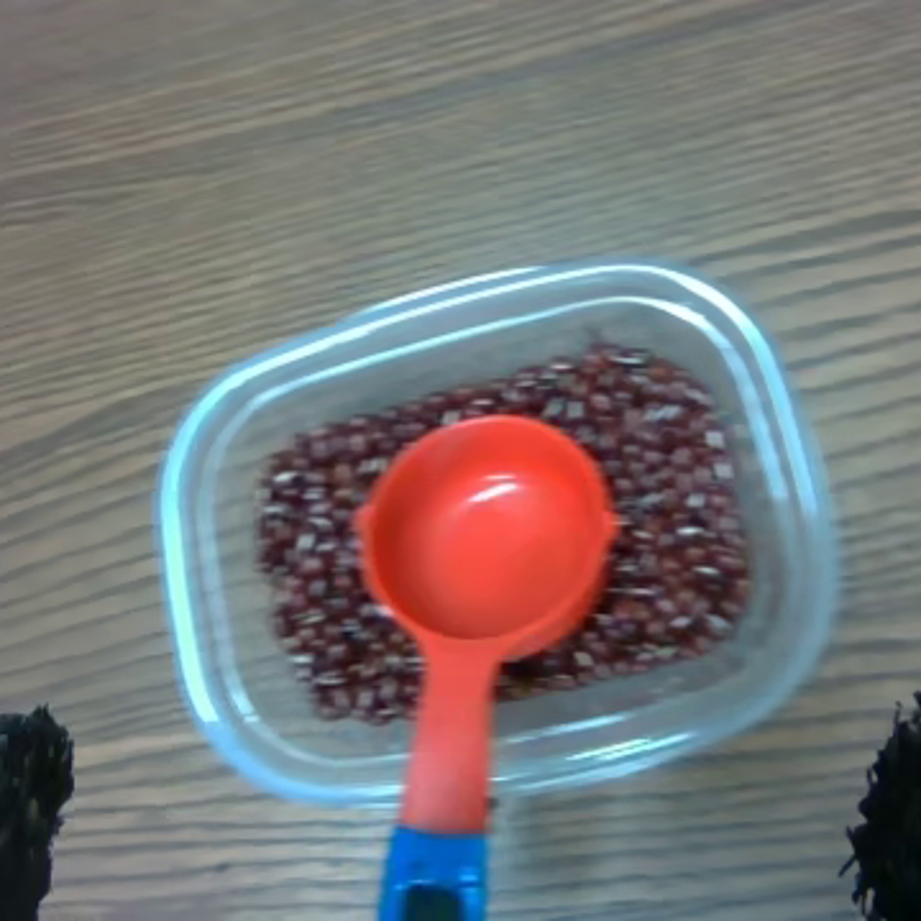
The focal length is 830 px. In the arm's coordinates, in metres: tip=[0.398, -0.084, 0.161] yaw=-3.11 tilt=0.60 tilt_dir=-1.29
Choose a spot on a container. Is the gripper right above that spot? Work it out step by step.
Container: at (459, 333)
Going straight down, the gripper lands at: (562, 656)
Gap right in the picture ≈ -0.023 m
Gap up in the picture ≈ 0.084 m
Picture right, in the arm's axes = (cos(yaw), sin(yaw)) = (cos(-3.11), sin(-3.11)) = (-1.000, -0.032)
Picture up, in the arm's axes = (-sin(yaw), cos(yaw)) = (0.032, -1.000)
Move = gap right · picture right + gap up · picture up = -0.023 · (-1.000, -0.032) + 0.084 · (0.032, -1.000) = (0.026, -0.083) m
Goal = tip + move = (0.398, -0.084) + (0.026, -0.083) = (0.424, -0.167) m
Length of the move = √(0.026² + (-0.083)²) = 0.087 m
Lined up (within 0.02 m)? 0.087 ≥ 0.02, so no
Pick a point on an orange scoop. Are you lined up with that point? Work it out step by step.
Orange scoop: at (487, 520)
Going straight down, the gripper lands at: (562, 656)
Gap right in the picture ≈ -0.021 m
Gap up in the picture ≈ 0.039 m
Picture right, in the arm's axes = (cos(yaw), sin(yaw)) = (cos(-3.11), sin(-3.11)) = (-1.000, -0.032)
Picture up, in the arm's axes = (-sin(yaw), cos(yaw)) = (0.032, -1.000)
Move = gap right · picture right + gap up · picture up = -0.021 · (-1.000, -0.032) + 0.039 · (0.032, -1.000) = (0.022, -0.038) m
Goal = tip + move = (0.398, -0.084) + (0.022, -0.038) = (0.420, -0.122) m
Length of the move = √(0.022² + (-0.038)²) = 0.044 m
Lined up (within 0.02 m)? 0.044 ≥ 0.02, so no
